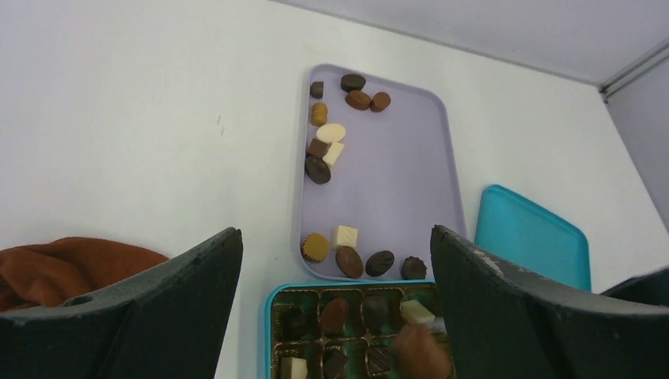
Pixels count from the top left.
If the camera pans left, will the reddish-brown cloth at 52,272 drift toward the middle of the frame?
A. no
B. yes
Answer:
B. yes
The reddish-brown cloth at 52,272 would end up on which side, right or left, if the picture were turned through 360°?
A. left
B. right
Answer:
A. left
